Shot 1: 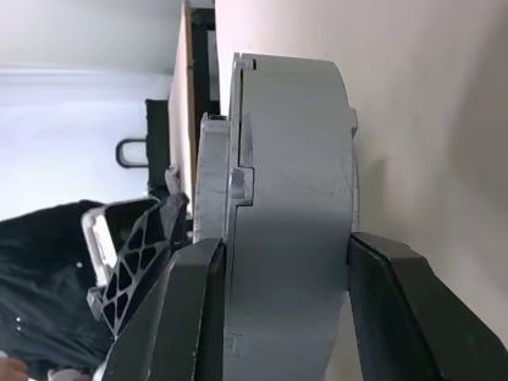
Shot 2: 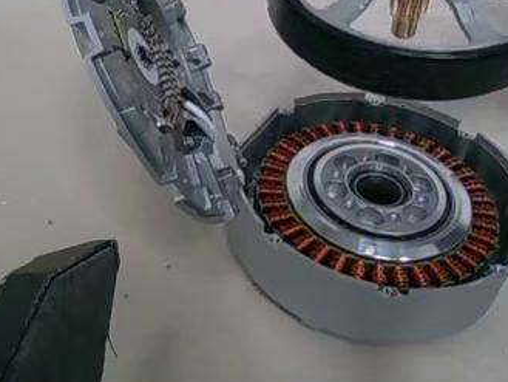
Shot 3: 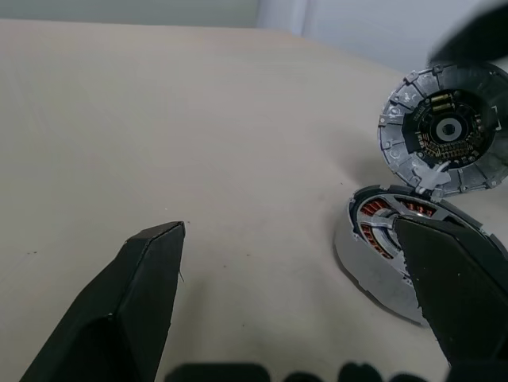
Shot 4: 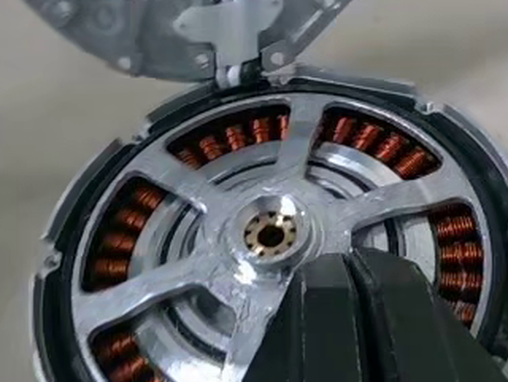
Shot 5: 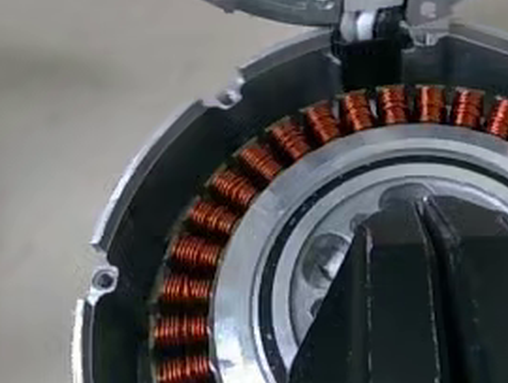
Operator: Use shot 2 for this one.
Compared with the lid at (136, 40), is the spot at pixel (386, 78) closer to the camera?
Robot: no
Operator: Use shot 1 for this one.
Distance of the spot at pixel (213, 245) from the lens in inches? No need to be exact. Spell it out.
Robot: four inches
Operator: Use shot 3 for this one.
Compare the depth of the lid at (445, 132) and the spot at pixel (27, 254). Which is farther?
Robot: the lid at (445, 132)
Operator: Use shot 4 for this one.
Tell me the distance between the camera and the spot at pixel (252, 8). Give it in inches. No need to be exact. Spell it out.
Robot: five inches
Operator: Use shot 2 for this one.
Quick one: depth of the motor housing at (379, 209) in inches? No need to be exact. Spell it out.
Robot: six inches
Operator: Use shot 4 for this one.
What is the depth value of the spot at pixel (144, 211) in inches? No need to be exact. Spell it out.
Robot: five inches
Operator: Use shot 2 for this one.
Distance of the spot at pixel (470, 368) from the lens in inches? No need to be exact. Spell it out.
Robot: six inches
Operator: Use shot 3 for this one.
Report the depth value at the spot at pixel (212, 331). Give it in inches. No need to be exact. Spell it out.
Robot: five inches
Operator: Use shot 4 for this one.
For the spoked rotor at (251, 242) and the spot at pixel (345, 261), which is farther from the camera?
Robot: the spoked rotor at (251, 242)
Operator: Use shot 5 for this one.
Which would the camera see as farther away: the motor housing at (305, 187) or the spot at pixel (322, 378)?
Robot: the motor housing at (305, 187)
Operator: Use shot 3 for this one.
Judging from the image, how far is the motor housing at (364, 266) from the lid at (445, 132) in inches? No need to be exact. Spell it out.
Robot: three inches
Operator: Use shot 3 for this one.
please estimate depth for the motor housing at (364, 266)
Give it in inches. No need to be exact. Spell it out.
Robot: six inches
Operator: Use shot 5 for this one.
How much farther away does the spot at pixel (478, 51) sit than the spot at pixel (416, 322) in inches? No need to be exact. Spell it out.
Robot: two inches
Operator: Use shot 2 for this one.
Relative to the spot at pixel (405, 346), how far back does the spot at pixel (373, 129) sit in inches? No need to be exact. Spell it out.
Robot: one inch
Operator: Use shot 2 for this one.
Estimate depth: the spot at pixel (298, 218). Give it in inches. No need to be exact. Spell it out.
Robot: six inches
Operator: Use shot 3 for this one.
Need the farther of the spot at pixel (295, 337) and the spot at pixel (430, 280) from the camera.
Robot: the spot at pixel (295, 337)
